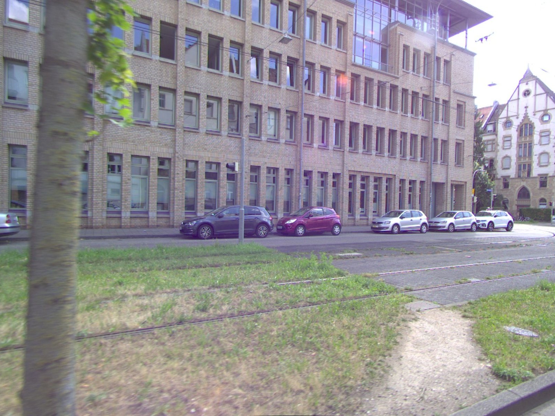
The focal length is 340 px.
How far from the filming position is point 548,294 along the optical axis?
5.52m

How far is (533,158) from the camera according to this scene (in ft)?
185

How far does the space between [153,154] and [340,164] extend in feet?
39.9

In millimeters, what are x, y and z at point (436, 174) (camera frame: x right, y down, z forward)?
(13467, -2714, 28276)

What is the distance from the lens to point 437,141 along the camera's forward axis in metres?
28.3

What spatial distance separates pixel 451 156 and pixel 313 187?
1458 centimetres

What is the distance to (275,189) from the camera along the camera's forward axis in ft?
70.6

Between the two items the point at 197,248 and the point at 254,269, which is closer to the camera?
the point at 254,269

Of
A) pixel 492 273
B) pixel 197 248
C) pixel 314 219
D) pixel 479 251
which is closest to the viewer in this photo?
pixel 492 273

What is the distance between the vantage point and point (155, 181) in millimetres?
18106

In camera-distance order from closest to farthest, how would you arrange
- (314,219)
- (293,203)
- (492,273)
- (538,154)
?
(492,273), (314,219), (293,203), (538,154)

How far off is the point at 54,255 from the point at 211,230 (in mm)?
6891

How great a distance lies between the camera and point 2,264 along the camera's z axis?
732 cm

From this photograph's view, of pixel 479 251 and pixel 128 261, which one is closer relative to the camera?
pixel 128 261

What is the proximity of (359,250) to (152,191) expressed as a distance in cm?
1183

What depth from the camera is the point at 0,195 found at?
49.7 ft

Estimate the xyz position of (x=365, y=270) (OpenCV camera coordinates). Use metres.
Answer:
(1.90, 1.30, 7.28)

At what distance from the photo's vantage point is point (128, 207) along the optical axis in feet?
58.5

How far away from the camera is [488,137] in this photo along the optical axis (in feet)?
208

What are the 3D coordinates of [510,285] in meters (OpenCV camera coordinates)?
(4.24, 1.36, 6.03)

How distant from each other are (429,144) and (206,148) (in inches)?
728

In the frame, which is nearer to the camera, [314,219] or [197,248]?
[197,248]

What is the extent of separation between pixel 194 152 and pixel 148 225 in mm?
4462
